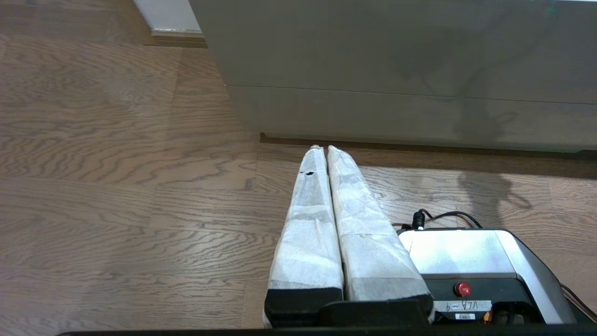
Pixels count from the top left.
Question: Which is the more faraway one, the spot at (25, 267) or the spot at (100, 47)? Answer in a sentence.
Answer: The spot at (100, 47) lies farther out.

Question: I need to know: is the spot at (253, 86) nearer the camera than the wooden floor seen at (117, 186) is? (yes/no)
Answer: Yes

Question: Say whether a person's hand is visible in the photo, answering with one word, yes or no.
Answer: No

Question: Identify the one closer to the camera: the spot at (488, 28) or the spot at (409, 133). Answer in a sentence.
Answer: That's the spot at (488, 28).

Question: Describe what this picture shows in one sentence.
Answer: Two white-wrapped gripper fingers with black bands point across a brown wood-grain floor toward a plain grey panel, with a grey and black device with a red button and cables at the lower right.

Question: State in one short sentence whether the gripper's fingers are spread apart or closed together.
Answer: The gripper's fingers are closed together.

